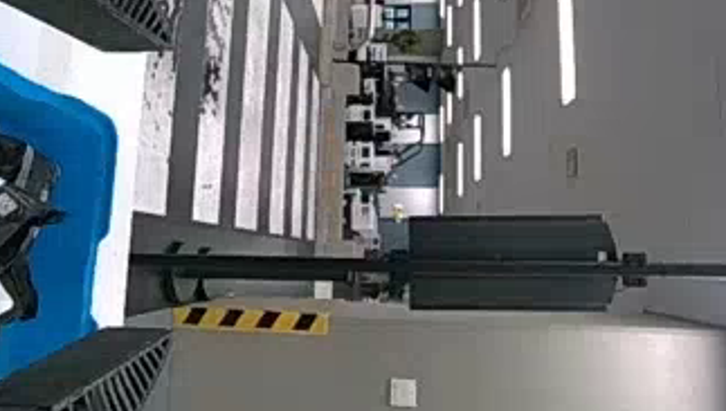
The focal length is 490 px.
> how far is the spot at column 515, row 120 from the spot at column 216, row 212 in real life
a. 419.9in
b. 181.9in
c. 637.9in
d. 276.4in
b. 181.9in
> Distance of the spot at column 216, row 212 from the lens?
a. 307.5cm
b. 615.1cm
a. 307.5cm
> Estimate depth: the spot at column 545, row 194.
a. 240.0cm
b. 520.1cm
b. 520.1cm
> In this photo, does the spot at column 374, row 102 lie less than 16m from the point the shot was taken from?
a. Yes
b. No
a. Yes
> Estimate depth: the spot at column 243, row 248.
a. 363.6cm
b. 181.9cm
a. 363.6cm
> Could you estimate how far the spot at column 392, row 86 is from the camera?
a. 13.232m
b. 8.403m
b. 8.403m
